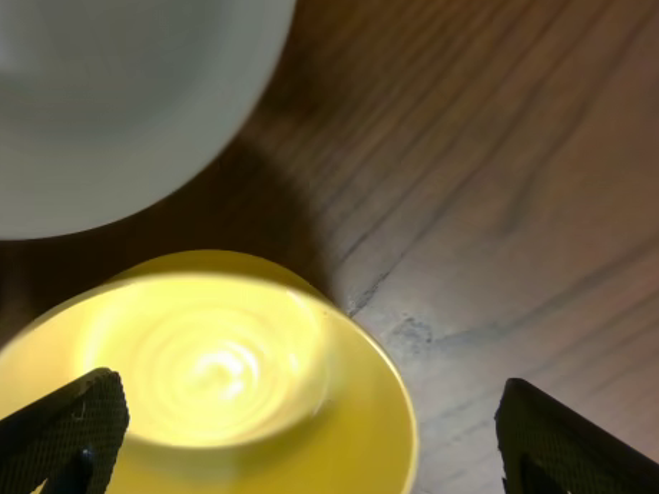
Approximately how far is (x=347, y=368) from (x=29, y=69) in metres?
0.134

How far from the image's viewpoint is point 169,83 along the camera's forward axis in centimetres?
12.9

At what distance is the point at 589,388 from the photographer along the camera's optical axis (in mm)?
197

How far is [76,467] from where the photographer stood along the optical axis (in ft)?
0.258

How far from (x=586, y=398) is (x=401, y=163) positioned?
0.132m

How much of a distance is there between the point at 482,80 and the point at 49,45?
12.6 cm

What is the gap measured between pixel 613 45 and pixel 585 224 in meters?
0.059

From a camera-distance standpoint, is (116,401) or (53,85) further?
(53,85)

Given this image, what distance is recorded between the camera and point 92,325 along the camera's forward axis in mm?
143

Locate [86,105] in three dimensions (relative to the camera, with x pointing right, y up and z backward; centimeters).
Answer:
(-6.9, 4.0, -12.7)

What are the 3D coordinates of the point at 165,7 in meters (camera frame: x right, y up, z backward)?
(-0.045, 0.065, -0.123)

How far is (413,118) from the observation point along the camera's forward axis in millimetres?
146

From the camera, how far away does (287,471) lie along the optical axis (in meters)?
0.172

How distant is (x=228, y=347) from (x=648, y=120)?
162 mm

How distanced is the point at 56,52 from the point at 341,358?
0.129 m

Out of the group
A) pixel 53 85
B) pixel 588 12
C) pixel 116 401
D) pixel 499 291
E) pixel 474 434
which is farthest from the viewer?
pixel 474 434

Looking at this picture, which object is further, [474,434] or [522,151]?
[474,434]

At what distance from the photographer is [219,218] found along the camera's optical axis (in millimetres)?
145

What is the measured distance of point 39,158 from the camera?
12.6cm

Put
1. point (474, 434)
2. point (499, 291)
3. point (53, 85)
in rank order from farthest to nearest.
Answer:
point (474, 434) → point (499, 291) → point (53, 85)

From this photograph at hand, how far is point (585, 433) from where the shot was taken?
0.071 m

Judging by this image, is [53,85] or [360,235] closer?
[53,85]

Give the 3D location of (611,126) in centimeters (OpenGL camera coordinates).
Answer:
(9.4, 4.0, -15.9)
